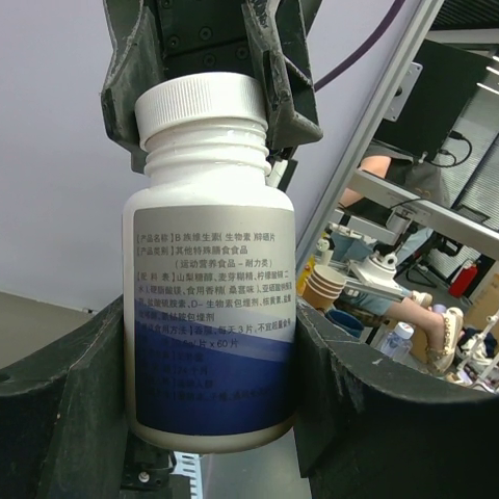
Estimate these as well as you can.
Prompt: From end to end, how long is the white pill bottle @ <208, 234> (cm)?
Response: Approximately 9.3 centimetres

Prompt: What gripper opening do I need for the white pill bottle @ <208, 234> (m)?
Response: Approximately 0.046 metres

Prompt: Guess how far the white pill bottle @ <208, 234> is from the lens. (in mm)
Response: Approximately 98 millimetres

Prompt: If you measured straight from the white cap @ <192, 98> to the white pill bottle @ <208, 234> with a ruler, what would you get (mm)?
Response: Approximately 35 millimetres

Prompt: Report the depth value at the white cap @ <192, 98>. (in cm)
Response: Approximately 10.2 centimetres

